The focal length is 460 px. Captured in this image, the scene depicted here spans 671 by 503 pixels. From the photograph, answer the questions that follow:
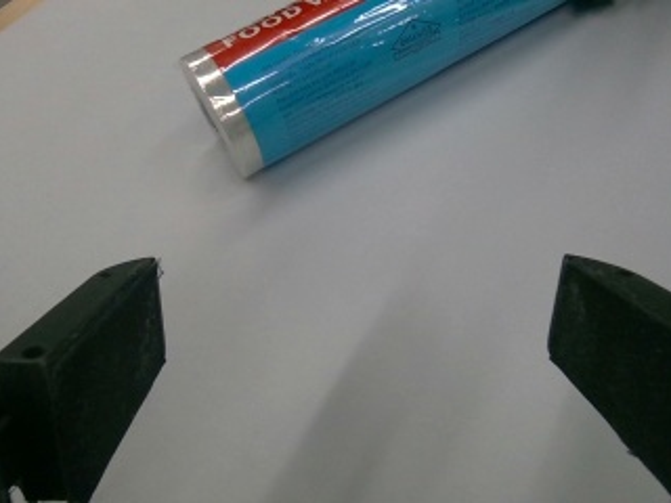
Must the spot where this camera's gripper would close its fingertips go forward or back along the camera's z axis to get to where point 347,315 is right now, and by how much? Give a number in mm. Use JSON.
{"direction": "forward", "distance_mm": 66}

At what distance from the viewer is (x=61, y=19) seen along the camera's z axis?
0.344 m

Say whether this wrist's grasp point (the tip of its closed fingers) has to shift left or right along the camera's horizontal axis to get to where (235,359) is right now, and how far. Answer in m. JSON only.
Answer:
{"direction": "left", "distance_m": 0.041}

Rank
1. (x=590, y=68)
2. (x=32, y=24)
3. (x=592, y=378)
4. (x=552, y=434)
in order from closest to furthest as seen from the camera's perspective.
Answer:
1. (x=592, y=378)
2. (x=552, y=434)
3. (x=590, y=68)
4. (x=32, y=24)

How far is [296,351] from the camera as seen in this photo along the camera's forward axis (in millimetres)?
174

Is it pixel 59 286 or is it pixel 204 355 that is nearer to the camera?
pixel 204 355

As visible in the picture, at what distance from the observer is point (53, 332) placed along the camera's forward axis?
6.5 cm

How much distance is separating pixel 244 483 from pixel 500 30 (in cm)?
24.0

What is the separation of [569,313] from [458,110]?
160mm

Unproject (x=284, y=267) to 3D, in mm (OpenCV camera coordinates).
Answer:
(-22, 7, 195)

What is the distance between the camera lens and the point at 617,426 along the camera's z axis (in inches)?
3.36

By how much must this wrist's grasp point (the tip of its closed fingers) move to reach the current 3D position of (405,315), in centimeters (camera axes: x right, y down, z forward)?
(2.4, 1.7, 6.3)

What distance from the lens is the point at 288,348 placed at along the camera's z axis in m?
0.175

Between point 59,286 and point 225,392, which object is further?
point 59,286

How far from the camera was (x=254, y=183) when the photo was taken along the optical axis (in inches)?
8.77

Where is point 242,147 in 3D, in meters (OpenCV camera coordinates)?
(-0.042, -0.046, 0.201)

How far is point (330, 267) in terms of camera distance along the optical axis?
19.2 centimetres

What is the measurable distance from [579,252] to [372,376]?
0.308 ft

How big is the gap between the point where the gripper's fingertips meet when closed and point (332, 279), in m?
0.075

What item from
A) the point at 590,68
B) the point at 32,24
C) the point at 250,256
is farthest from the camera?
the point at 32,24

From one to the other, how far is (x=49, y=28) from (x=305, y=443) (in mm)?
371

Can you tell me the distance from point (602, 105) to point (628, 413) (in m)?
0.184

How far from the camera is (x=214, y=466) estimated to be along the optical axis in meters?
0.156

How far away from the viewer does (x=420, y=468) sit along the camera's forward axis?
0.487 feet

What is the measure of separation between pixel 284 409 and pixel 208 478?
1.35 inches

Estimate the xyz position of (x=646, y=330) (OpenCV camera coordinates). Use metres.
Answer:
(0.050, 0.013, 0.077)

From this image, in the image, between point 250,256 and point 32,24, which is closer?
point 250,256
